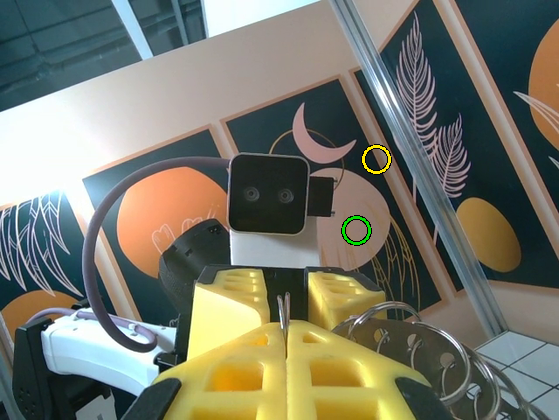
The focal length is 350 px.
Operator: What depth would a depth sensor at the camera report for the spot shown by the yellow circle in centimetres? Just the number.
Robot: 85.9
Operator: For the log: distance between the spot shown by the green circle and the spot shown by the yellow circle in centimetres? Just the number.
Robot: 18.4
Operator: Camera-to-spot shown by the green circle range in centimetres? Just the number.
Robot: 83.8
